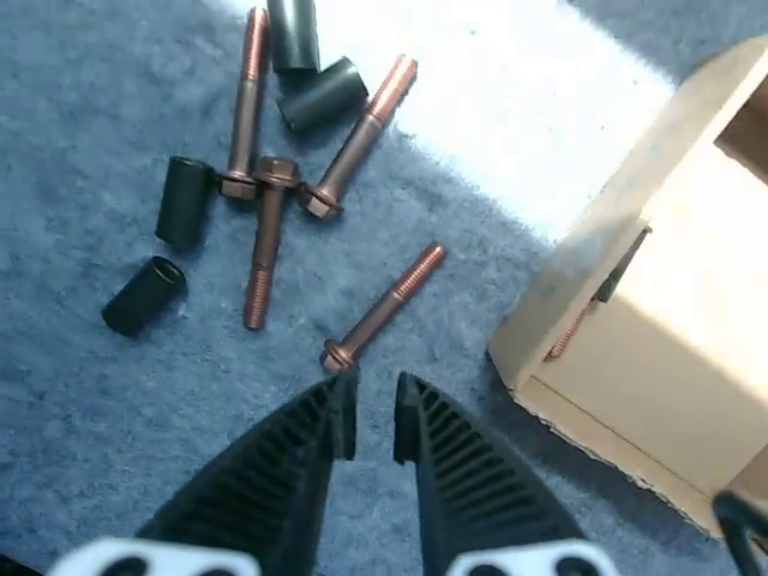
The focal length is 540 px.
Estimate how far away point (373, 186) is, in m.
0.235
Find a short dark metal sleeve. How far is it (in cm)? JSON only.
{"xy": [159, 281], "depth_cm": 22.8}
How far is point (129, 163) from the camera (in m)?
0.229
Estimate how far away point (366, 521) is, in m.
0.270
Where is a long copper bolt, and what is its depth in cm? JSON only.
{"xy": [340, 357], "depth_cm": 24.3}
